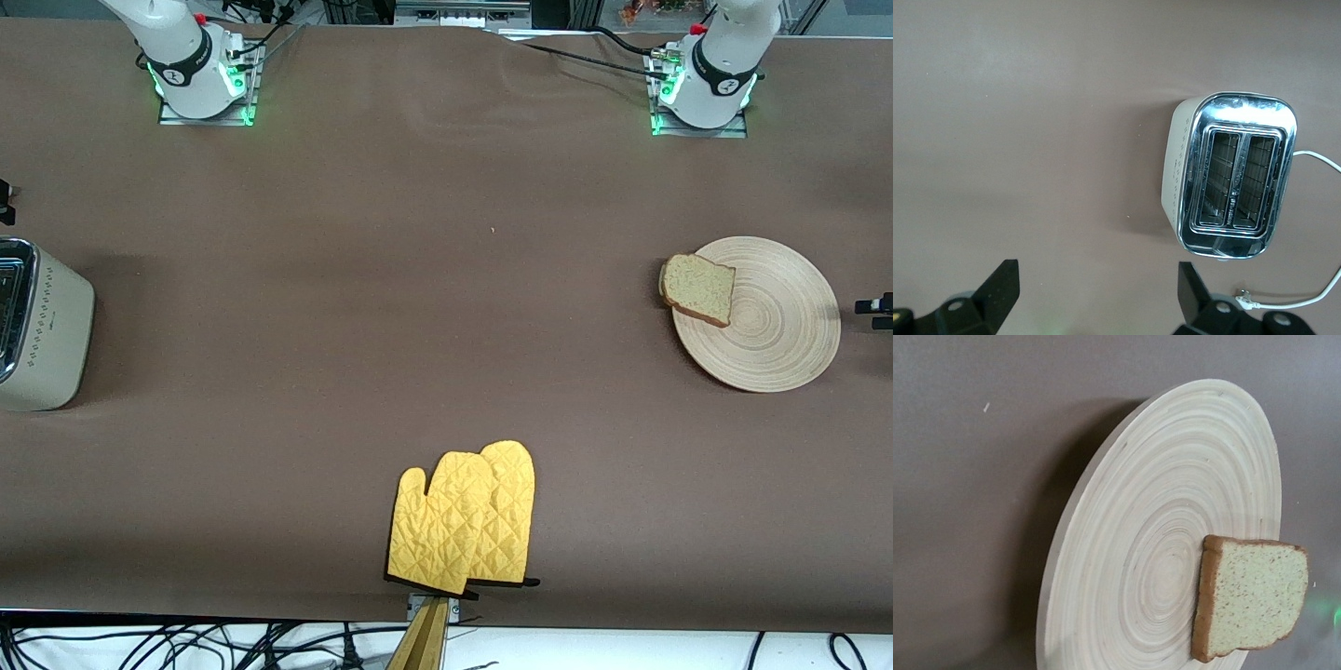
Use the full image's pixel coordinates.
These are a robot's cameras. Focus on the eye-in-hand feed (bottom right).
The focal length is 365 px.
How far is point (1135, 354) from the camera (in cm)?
23.7
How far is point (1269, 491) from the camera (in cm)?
34.3
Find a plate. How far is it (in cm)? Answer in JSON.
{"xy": [1139, 602], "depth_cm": 27.9}
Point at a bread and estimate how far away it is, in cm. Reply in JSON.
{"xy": [1252, 595], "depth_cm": 34.1}
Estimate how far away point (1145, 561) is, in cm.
27.3
